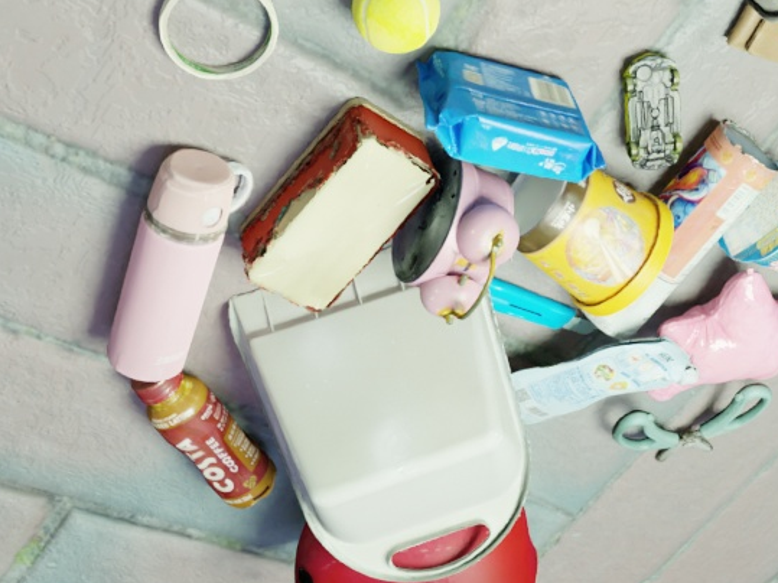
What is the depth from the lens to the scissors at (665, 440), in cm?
136.5
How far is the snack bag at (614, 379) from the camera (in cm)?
125.7
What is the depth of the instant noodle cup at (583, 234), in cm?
114.4
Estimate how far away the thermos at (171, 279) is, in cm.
108.2
